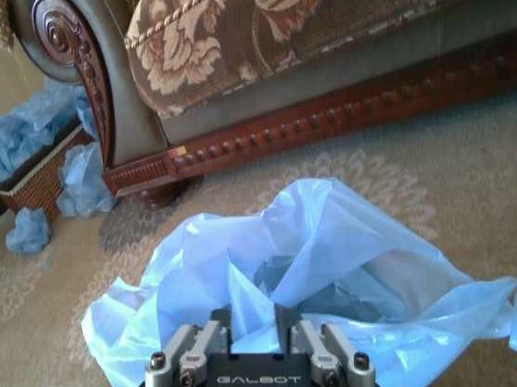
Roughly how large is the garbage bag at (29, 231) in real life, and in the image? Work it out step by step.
Real size ≈ 14.7 cm
Edge pixels: (10, 231), (49, 231)
Size in the image = 49 − 10 = 39 px
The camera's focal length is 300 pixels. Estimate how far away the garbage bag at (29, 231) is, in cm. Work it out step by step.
Depth = focal length × real size ÷ size in the image = 300 × 14.7 ÷ 39 = 113.1 cm
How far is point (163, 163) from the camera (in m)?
0.893
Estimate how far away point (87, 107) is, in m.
1.352
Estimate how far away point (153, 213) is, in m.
1.036
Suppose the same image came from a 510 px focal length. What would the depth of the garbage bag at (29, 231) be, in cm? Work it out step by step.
Depth = focal length × real size ÷ size in the image = 510 × 14.7 ÷ 39 = 192.2 cm
